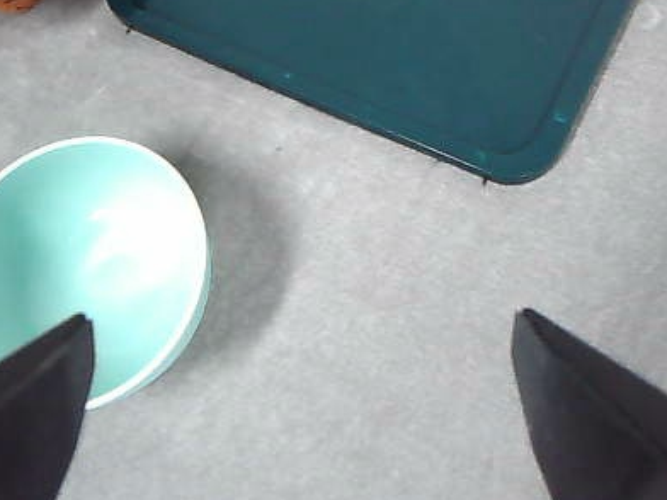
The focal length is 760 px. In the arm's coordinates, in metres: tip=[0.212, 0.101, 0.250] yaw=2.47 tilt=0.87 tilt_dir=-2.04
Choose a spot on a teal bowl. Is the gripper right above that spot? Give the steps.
Teal bowl: at (87, 227)
Where the gripper would land: (424, 466)
Gap right in the picture ≈ -0.162 m
Gap up in the picture ≈ 0.112 m
Picture right, in the arm's axes = (cos(yaw), sin(yaw)) = (cos(2.47), sin(2.47)) = (-0.783, 0.622)
Picture up, in the arm's axes = (-sin(yaw), cos(yaw)) = (-0.622, -0.783)
Move = gap right × picture right + gap up × picture up = -0.162 × (-0.783, 0.622) + 0.112 × (-0.622, -0.783) = (0.057, -0.188) m
New position = tip + move = (0.212, 0.101) + (0.057, -0.188) = (0.269, -0.087) m
Length of the move = √(0.057² + (-0.188)²) = 0.196 m
Lined up (within 0.02 m)? 0.196 ≥ 0.02, so no
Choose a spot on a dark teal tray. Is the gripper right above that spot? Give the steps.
Dark teal tray: at (438, 2)
Where the gripper would land: (424, 466)
Gap right in the picture ≈ 0.022 m
Gap up in the picture ≈ 0.223 m
Picture right, in the arm's axes = (cos(yaw), sin(yaw)) = (cos(2.47), sin(2.47)) = (-0.783, 0.622)
Picture up, in the arm's axes = (-sin(yaw), cos(yaw)) = (-0.622, -0.783)
Move = gap right × picture right + gap up × picture up = 0.022 × (-0.783, 0.622) + 0.223 × (-0.622, -0.783) = (-0.156, -0.161) m
New position = tip + move = (0.212, 0.101) + (-0.156, -0.161) = (0.056, -0.060) m
Length of the move = √((-0.156)² + (-0.161)²) = 0.224 m
Lined up (within 0.02 m)? 0.224 ≥ 0.02, so no
